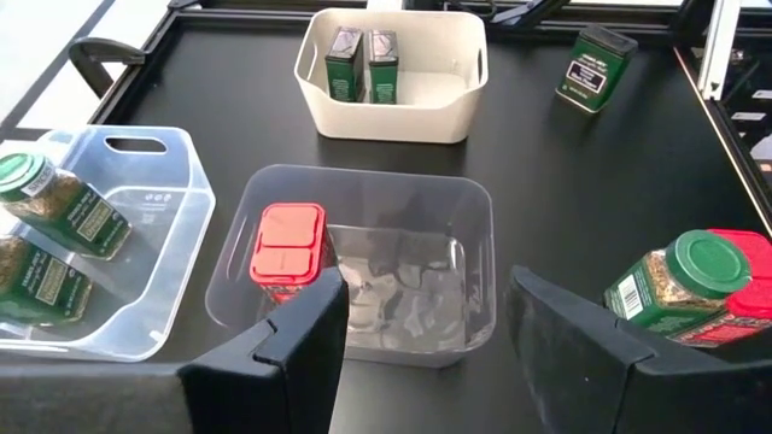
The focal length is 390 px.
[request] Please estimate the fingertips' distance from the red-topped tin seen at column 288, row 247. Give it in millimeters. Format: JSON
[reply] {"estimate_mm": 188}
